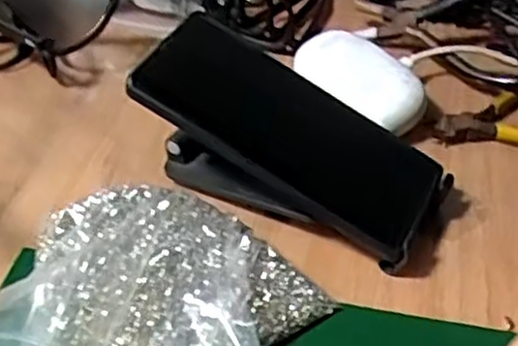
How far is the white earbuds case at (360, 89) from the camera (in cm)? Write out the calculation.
Opposite edges: (305, 41), (422, 117)
Real size ≈ 8.9 cm
Apparent size = √((422 − 305)² + (117 − 41)²) = 140 px
Focal length ≈ 720 px
Depth = focal length × real size / apparent size = 720 × 8.9 / 140 = 45.8 cm
